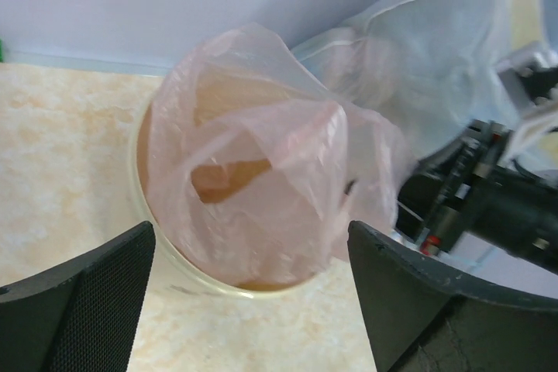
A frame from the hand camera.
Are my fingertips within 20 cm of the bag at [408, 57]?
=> No
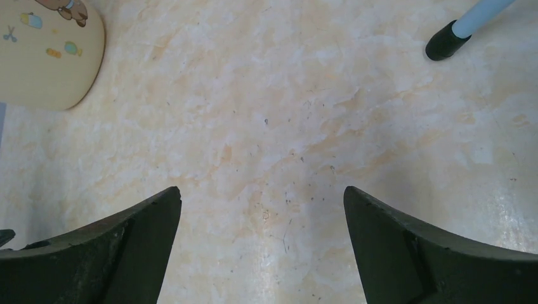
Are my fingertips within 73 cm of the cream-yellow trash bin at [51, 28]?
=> Yes
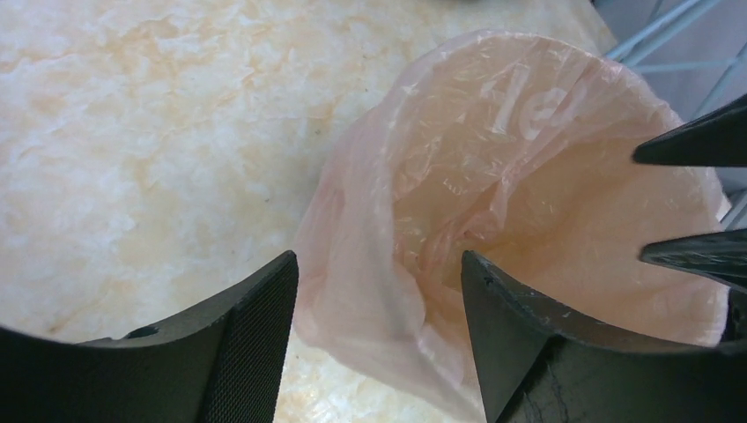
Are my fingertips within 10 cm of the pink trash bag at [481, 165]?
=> No
